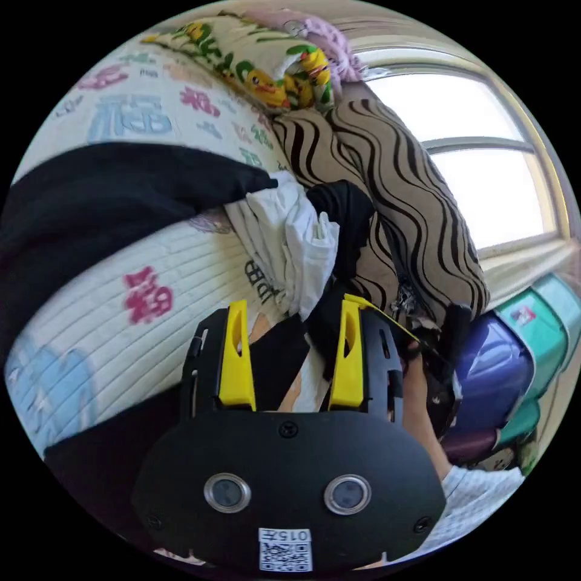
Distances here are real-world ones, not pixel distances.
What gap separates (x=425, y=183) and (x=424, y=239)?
20.2 centimetres

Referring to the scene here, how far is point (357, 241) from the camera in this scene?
1.432ft

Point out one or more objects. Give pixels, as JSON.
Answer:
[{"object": "bedspread", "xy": [121, 327]}, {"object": "crumpled white garment", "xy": [290, 236]}]

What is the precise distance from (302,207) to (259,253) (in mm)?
96

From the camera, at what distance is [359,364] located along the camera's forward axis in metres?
0.07

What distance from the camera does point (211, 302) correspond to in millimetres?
146

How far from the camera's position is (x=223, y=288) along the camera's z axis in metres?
0.16

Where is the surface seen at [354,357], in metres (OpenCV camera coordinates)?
(0.029, 0.029, 0.076)

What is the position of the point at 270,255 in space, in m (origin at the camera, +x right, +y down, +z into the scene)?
(-0.029, -0.051, 0.205)

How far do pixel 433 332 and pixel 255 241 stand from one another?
65.0 cm

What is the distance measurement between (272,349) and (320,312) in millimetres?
133

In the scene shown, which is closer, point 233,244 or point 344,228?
point 233,244

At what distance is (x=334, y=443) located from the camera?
0.134ft

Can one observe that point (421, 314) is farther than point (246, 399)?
Yes

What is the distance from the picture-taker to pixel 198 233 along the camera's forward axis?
0.484ft

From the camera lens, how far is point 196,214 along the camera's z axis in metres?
0.15

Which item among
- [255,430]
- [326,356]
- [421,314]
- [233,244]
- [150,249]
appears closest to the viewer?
[255,430]

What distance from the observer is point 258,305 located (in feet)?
0.65
